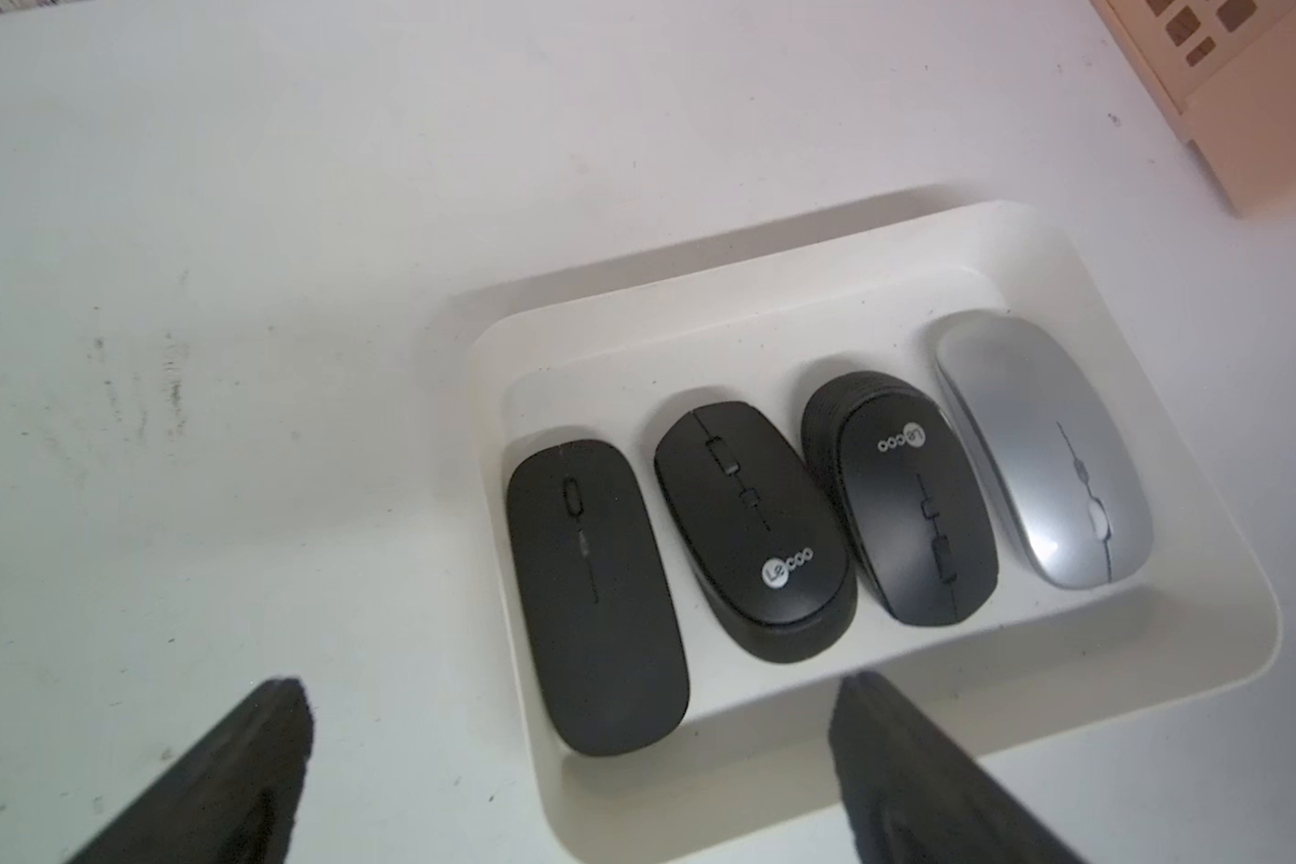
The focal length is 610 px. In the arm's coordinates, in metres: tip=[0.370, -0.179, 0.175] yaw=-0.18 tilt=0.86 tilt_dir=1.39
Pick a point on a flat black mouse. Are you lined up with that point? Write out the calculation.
Flat black mouse: pixel (596, 593)
Going straight down, the gripper lands at: (579, 658)
Offset right in the image: about 0.007 m
Offset up in the image: about 0.022 m
Image right, in the arm's axes = (cos(yaw), sin(yaw)) = (cos(-0.18), sin(-0.18)) = (0.984, -0.179)
Image up, in the arm's axes = (-sin(yaw), cos(yaw)) = (0.179, 0.984)
Move = offset right * image right + offset up * image up = 0.007 * (0.984, -0.179) + 0.022 * (0.179, 0.984) = (0.011, 0.020) m
New position = tip + move = (0.370, -0.179) + (0.011, 0.020) = (0.381, -0.159) m
Length of the move = sqrt(0.011^2 + 0.020^2) = 0.023 m
Lined up (within 0.02 m)? 0.023 >= 0.02, so no
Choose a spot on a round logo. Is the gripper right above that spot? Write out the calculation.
Round logo: pixel (778, 573)
Going straight down, the gripper lands at: (579, 658)
Offset right in the image: about 0.078 m
Offset up in the image: about 0.028 m
Image right, in the arm's axes = (cos(yaw), sin(yaw)) = (cos(-0.18), sin(-0.18)) = (0.984, -0.179)
Image up, in the arm's axes = (-sin(yaw), cos(yaw)) = (0.179, 0.984)
Move = offset right * image right + offset up * image up = 0.078 * (0.984, -0.179) + 0.028 * (0.179, 0.984) = (0.082, 0.014) m
New position = tip + move = (0.370, -0.179) + (0.082, 0.014) = (0.452, -0.165) m
Length of the move = sqrt(0.082^2 + 0.014^2) = 0.083 m
Lined up (within 0.02 m)? 0.083 >= 0.02, so no
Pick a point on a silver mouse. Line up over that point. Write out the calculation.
Silver mouse: pixel (1044, 447)
Going straight down, the gripper lands at: (579, 658)
Offset right in the image: about 0.198 m
Offset up in the image: about 0.075 m
Image right, in the arm's axes = (cos(yaw), sin(yaw)) = (cos(-0.18), sin(-0.18)) = (0.984, -0.179)
Image up, in the arm's axes = (-sin(yaw), cos(yaw)) = (0.179, 0.984)
Move = offset right * image right + offset up * image up = 0.198 * (0.984, -0.179) + 0.075 * (0.179, 0.984) = (0.208, 0.038) m
New position = tip + move = (0.370, -0.179) + (0.208, 0.038) = (0.578, -0.141) m
Length of the move = sqrt(0.208^2 + 0.038^2) = 0.211 m
Lined up before moving (within 0.02 m)? 0.211 >= 0.02, so no
